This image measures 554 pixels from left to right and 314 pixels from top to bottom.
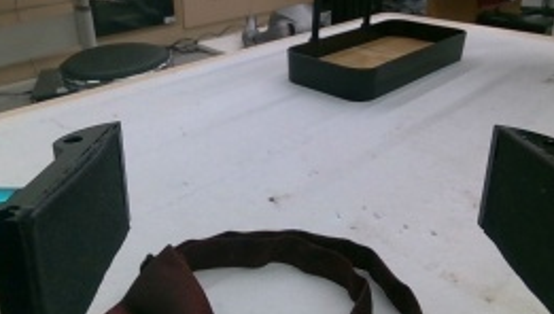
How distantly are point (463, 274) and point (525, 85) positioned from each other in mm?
287

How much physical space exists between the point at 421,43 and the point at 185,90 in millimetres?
281

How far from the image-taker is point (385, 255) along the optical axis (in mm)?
229

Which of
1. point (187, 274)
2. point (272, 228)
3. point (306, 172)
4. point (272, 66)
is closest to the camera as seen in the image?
point (187, 274)

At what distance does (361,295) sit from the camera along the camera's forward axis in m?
0.19

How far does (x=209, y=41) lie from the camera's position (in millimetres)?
2926

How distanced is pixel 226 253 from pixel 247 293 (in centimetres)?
2.2

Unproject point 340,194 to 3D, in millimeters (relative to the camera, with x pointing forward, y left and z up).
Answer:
(276, -37, -22)

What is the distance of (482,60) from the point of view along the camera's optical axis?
50.2 centimetres

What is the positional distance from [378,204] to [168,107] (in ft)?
0.69

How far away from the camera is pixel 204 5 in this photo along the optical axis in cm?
291.5

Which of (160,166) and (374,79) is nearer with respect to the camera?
(160,166)

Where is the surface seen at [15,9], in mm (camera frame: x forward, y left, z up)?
(1948, 1155, 651)

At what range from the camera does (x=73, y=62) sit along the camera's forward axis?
1256mm

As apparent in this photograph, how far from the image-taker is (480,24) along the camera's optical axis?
2.16 meters

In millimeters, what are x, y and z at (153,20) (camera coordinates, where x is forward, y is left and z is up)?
(2768, 760, 845)

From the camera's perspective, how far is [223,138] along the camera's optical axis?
0.34m

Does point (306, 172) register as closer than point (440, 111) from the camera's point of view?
Yes

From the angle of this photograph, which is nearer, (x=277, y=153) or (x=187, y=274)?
(x=187, y=274)

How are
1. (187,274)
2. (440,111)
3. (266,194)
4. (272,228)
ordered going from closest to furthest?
(187,274) → (272,228) → (266,194) → (440,111)

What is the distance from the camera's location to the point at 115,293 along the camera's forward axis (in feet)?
0.68

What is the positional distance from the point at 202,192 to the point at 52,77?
214.4 centimetres

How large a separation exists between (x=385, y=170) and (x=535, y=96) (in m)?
0.21
